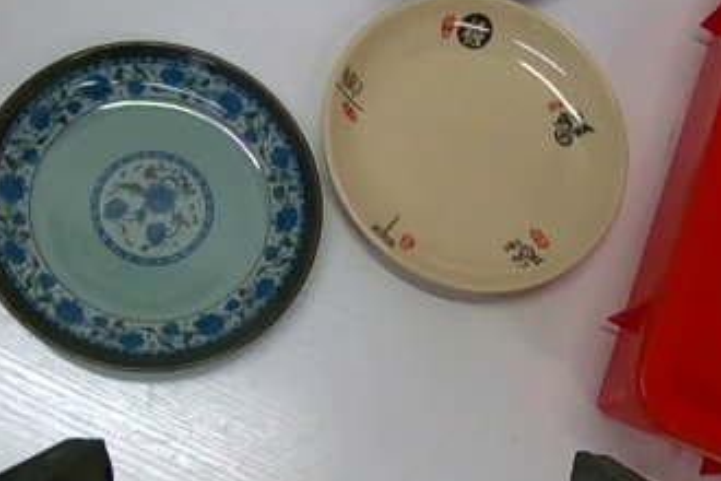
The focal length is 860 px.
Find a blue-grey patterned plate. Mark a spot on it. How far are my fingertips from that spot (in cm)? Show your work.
Where the fingertips would meet: at (332, 465), depth ≈ 14.9 cm
Blue-grey patterned plate: at (145, 206), depth ≈ 38.4 cm
Forward = object depth − fingertip depth = 38.4 − 14.9 = 23.5 cm
Right of the fingertips ≈ -9.3 cm
Down from the fingertips ≈ -8.9 cm
Distance = √(forward² + right² + down²) = √(23.5² + (-9.3)² + (-8.9)²) = 26.8 cm
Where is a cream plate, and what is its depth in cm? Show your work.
Position in the image: (477, 147)
Edge pixels: (326, 143), (625, 143)
Span in the image = 625 − 326 = 299 px
Actual span ≈ 15.0 cm
Depth = focal length × actual span / span in the image = 860 × 15.0 / 299 = 43.1 cm
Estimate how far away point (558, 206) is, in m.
0.42
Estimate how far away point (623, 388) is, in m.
0.38
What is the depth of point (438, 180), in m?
0.41
